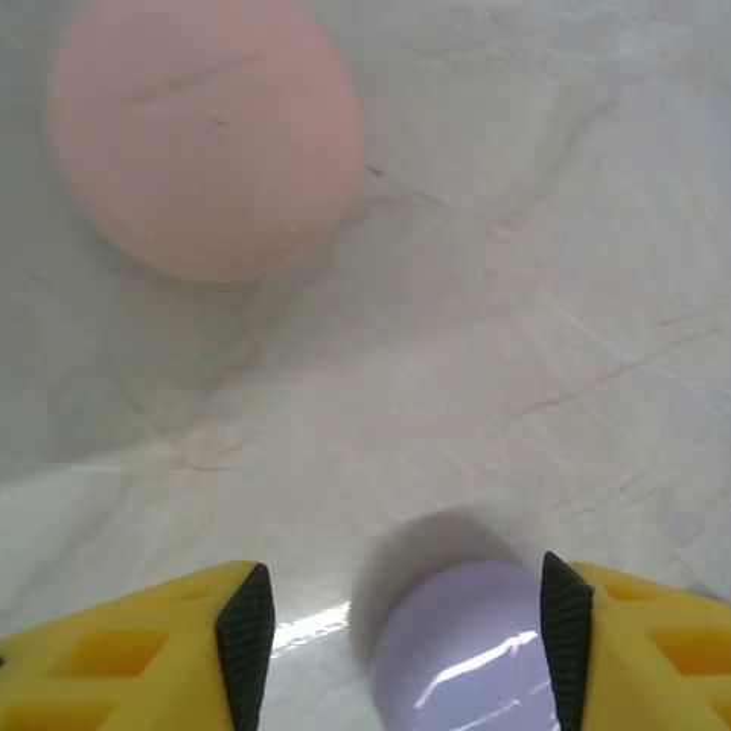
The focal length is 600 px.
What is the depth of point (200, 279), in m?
0.109
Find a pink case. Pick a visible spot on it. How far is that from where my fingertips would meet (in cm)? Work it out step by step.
Where the fingertips would meet: pixel (409, 593), depth ≈ 9.3 cm
Pink case: pixel (206, 137), depth ≈ 10.9 cm
Ahead = object depth - fingertip depth = 10.9 - 9.3 = 1.6 cm
Right of the fingertips ≈ -3.7 cm
Down from the fingertips ≈ -7.7 cm
Total distance = √(ahead² + right² + down²) = √(1.6² + (-3.7)² + (-7.7)²) = 8.7 cm
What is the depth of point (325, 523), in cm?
13.1
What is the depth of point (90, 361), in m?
0.110
